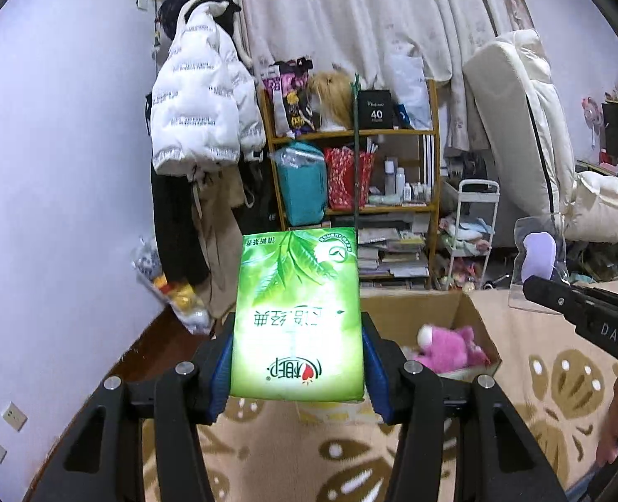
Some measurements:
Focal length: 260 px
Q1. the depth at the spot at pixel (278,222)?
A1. 116.8 centimeters.

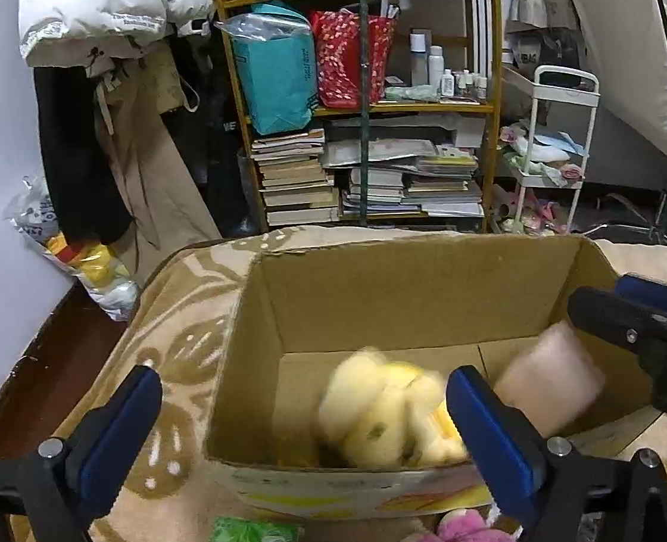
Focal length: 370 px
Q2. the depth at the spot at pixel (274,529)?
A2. 16.9 centimeters.

